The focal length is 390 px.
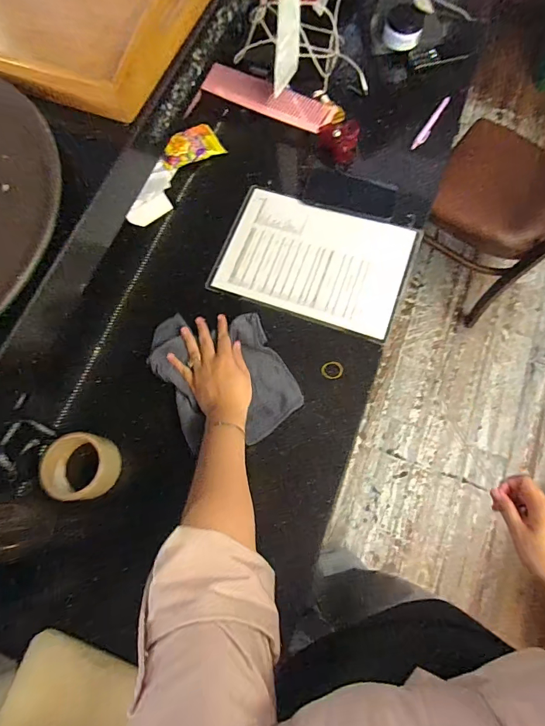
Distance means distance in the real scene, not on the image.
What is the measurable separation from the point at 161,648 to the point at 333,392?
1.312ft

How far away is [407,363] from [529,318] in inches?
20.84

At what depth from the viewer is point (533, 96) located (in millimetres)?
1820

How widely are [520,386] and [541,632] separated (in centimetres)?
79.2

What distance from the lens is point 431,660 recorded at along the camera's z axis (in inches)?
25.25

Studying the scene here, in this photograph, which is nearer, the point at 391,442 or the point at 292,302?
the point at 292,302

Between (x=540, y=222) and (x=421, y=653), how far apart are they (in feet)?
3.76

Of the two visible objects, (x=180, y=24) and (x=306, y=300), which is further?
(x=306, y=300)

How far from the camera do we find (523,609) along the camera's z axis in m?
1.21

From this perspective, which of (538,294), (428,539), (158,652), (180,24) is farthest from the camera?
(538,294)

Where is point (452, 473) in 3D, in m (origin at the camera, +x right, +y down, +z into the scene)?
(0.638, 0.390, 1.383)

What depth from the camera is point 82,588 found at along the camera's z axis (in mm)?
608

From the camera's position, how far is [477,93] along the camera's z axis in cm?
181.0

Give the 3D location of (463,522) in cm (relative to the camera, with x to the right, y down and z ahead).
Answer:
(64.7, 54.2, 132.5)

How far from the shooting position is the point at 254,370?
599mm

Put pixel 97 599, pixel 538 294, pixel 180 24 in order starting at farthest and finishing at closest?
pixel 538 294
pixel 97 599
pixel 180 24

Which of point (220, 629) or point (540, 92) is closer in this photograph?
point (220, 629)

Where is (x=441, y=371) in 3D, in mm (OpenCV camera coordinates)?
(644, 32, 1491)

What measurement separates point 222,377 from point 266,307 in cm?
15.8

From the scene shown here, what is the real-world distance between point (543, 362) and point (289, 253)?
131.7cm

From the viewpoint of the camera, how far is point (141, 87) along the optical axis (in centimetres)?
37.4

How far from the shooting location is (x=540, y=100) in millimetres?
1815

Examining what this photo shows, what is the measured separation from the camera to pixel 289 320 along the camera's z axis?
0.65 m
